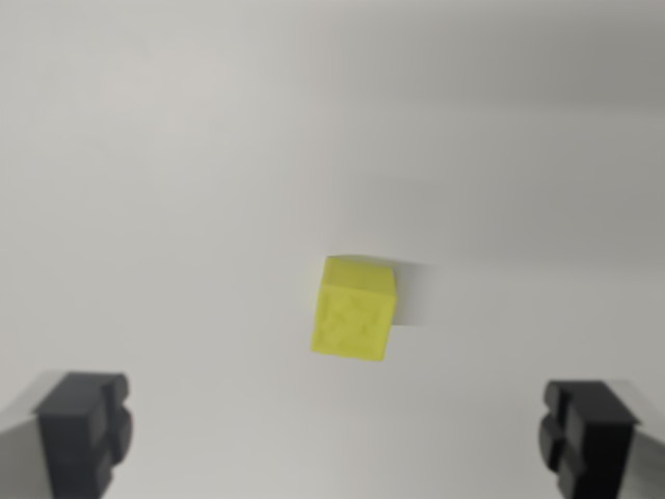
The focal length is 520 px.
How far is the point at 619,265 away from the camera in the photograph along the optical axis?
1.341ft

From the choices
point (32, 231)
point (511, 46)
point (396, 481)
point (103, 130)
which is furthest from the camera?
point (396, 481)

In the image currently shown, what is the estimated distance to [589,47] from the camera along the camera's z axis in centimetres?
35.5

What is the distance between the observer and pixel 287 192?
1.303 feet

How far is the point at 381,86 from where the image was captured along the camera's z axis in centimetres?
36.7

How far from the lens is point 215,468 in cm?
49.5

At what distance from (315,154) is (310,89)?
1.78 inches

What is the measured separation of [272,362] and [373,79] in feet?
0.804

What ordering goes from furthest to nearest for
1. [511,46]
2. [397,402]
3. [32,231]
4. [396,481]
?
[396,481], [397,402], [32,231], [511,46]

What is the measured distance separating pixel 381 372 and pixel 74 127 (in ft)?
1.010

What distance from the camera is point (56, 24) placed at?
0.362 metres

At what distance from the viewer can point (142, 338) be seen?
44.9 cm

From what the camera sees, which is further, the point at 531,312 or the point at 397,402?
the point at 397,402

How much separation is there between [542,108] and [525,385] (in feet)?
0.751

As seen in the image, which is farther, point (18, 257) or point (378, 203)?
point (18, 257)

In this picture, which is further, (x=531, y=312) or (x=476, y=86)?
(x=531, y=312)

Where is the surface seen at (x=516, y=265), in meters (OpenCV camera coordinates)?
(0.137, 0.011, 0.411)

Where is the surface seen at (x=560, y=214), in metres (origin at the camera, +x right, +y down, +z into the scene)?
(0.165, -0.027, 0.396)

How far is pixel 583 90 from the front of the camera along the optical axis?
14.33 inches

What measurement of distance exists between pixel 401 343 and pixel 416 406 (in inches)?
2.56

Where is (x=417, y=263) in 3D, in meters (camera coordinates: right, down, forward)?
(0.060, 0.010, 0.414)

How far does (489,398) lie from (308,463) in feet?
0.578

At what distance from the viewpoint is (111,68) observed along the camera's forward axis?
1.216 feet
